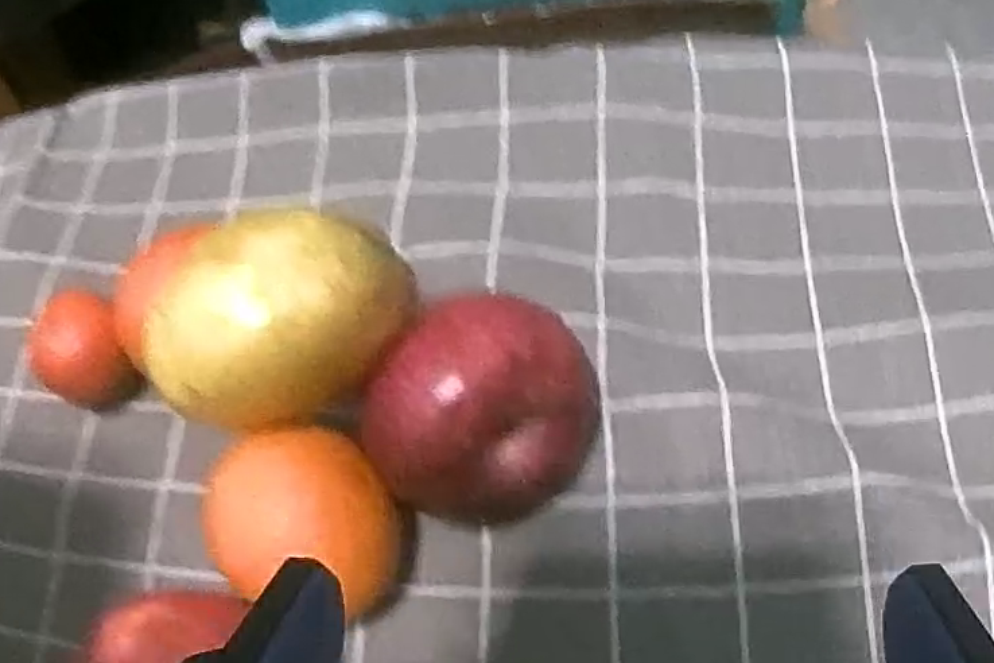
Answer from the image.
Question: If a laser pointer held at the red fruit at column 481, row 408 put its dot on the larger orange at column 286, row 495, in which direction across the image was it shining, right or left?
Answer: left

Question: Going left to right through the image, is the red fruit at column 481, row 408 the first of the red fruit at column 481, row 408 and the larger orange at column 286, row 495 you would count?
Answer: no

